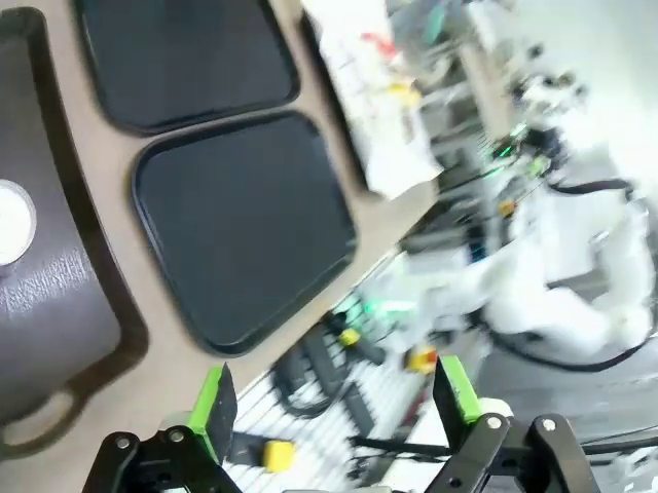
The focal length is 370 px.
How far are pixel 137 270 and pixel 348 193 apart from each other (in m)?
0.405

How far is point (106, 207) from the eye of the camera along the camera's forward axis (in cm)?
31.7

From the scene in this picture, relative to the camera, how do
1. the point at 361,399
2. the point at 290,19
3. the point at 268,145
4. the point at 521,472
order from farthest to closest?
the point at 361,399
the point at 290,19
the point at 268,145
the point at 521,472

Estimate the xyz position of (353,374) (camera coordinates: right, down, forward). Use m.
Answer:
(0.042, 0.262, 0.863)

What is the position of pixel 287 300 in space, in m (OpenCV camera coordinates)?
(-0.067, 0.049, 0.508)

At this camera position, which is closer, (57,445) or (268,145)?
(57,445)

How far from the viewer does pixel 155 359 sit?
1.133 ft

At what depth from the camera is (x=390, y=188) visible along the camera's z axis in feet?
2.272

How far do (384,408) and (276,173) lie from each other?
2.389 ft

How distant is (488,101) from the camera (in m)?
2.259

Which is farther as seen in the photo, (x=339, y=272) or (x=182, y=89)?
(x=339, y=272)

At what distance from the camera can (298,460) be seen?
692mm

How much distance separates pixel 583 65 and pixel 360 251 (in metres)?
4.335

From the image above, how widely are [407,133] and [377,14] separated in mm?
306

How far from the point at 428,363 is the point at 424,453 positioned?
21.33 inches

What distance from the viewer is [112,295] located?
311 millimetres

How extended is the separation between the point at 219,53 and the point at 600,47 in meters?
4.548

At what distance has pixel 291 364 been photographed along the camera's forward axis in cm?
68.2

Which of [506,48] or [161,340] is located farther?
[506,48]

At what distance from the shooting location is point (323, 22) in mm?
549

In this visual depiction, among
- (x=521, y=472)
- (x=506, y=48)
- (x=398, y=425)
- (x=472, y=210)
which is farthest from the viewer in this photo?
(x=506, y=48)

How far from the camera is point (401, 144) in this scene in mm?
722

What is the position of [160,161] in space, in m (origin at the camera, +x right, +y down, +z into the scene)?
(-0.193, -0.114, 0.368)
